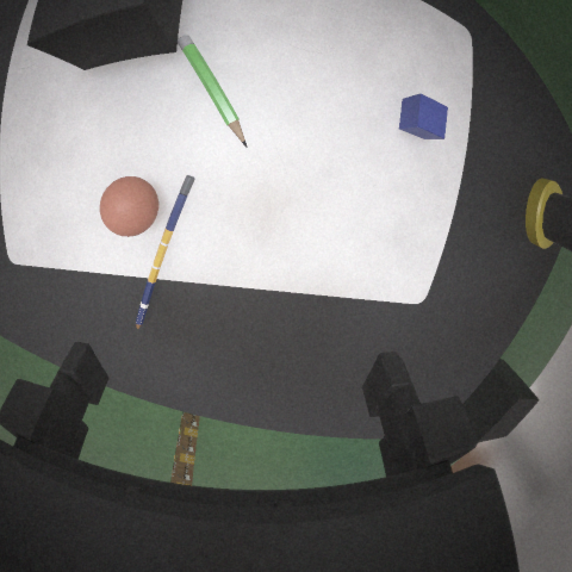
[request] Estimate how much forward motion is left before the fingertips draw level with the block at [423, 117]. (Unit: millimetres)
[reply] About 125 millimetres, forward only.
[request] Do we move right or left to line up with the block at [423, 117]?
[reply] Right, as far as I can tell.
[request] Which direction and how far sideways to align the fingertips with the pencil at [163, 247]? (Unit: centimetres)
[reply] Estimate: 6.2 centimetres left.
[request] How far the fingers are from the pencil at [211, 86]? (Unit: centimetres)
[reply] 17.5 centimetres.
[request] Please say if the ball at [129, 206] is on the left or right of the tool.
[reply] That's left.
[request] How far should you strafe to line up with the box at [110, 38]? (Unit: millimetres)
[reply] Close to 80 millimetres left.
